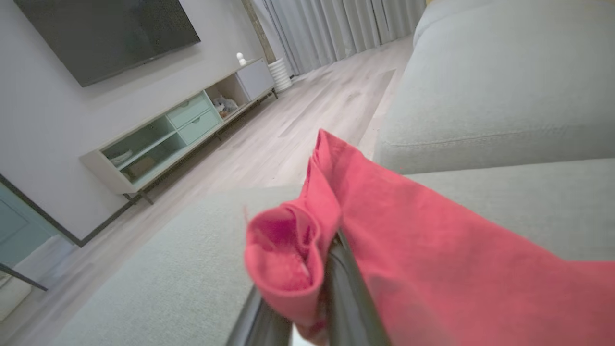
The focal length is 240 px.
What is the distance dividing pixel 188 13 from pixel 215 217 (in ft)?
9.269

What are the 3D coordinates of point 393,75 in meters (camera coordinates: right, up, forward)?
(0.658, 0.894, 1.797)

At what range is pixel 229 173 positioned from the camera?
5.218 feet

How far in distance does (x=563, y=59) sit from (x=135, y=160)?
2263 millimetres

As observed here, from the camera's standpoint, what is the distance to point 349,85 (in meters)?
2.093

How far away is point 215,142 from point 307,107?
103.8 centimetres

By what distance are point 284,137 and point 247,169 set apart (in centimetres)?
38.4

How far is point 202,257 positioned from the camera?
0.316 meters

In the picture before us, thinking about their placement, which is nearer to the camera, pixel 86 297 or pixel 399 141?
pixel 399 141

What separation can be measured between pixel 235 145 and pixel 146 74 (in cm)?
97.6

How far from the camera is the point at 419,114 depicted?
17.17 inches

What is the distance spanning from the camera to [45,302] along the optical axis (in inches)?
50.45

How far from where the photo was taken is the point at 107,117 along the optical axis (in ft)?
5.773

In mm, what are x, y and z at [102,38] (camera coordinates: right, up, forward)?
(-1519, 1142, 1666)

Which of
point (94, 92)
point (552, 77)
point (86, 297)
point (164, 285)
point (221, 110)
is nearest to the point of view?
point (164, 285)

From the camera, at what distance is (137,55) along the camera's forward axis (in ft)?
6.109

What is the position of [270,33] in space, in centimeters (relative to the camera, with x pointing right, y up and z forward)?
(-52.2, 221.1, 325.0)

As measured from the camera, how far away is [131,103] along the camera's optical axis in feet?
6.222

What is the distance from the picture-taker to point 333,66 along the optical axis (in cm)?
317.1

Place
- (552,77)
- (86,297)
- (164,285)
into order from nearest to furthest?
1. (164,285)
2. (552,77)
3. (86,297)

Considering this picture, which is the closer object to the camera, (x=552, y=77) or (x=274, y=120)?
(x=552, y=77)

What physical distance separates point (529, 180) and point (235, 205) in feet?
1.284

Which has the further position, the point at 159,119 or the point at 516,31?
the point at 159,119
